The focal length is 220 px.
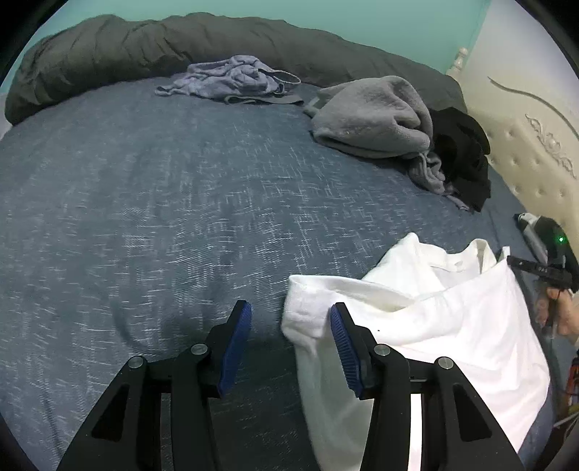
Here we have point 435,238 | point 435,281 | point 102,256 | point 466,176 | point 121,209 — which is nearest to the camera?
point 102,256

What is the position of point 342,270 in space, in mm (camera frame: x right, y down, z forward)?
(41, 18, 166)

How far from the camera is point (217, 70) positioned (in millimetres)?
328

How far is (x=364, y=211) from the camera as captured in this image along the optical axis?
22.0 cm

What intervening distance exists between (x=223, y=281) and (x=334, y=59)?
660 millimetres

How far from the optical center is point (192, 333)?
0.111 metres

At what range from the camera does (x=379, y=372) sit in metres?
0.065

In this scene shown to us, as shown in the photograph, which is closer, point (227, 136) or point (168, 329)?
point (168, 329)

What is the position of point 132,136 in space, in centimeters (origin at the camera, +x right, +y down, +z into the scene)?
(-19.7, -13.9, 20.5)

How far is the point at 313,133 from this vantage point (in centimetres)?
28.0

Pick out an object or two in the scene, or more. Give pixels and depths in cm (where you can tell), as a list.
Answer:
- grey sweatshirt (373,116): 23.6 cm
- lilac-grey garment (232,78): 29.2 cm
- rolled dark duvet (145,47)
- blue bed cover (181,203): 16.4 cm
- white garment (427,326): 13.5 cm
- cream padded headboard (536,145)

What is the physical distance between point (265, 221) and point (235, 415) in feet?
0.450

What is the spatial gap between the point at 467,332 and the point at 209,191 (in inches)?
10.80

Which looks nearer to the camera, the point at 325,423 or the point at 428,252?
the point at 325,423

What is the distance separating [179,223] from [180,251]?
0.083 feet

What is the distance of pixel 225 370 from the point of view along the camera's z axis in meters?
0.066

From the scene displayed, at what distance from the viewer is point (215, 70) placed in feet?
1.081

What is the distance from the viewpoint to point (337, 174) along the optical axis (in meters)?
0.250
